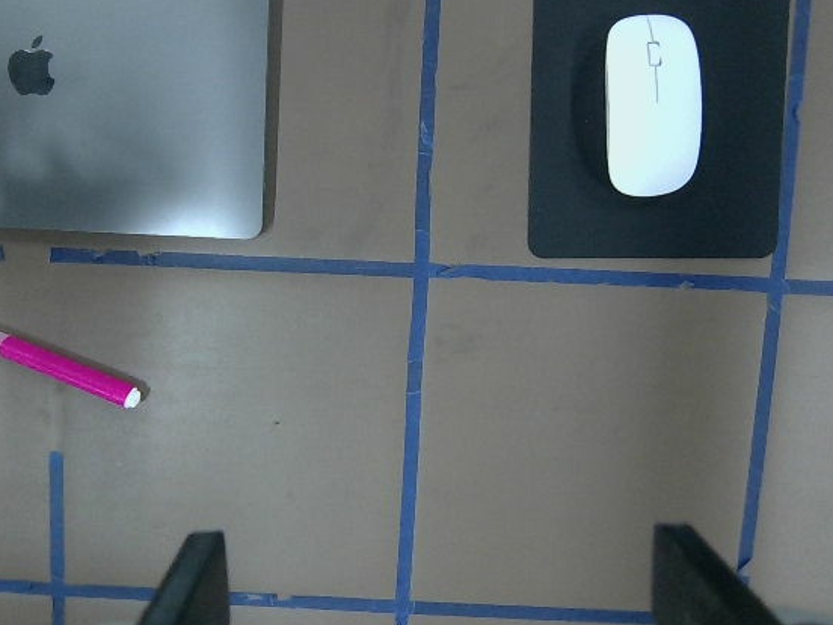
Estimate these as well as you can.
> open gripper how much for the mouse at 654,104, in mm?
about 60 mm
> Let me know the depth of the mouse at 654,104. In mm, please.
about 433 mm
